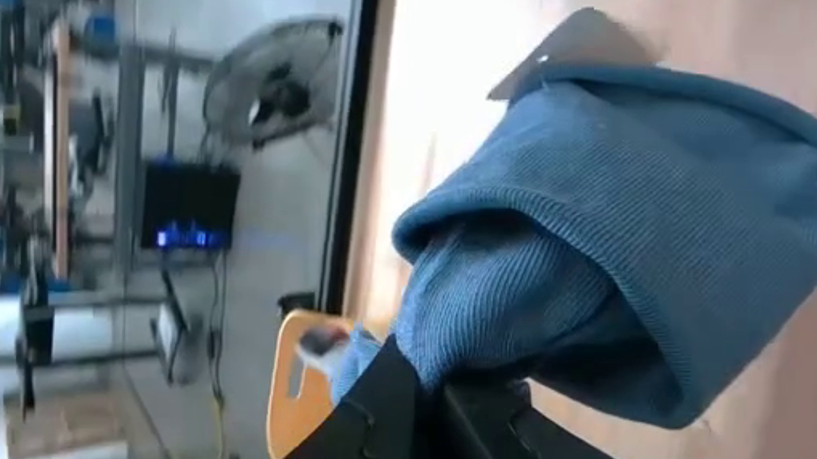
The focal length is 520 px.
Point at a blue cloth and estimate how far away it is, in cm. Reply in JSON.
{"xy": [621, 247], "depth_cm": 9.3}
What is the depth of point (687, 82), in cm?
12.2
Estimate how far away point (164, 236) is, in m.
2.85
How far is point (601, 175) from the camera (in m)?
0.10
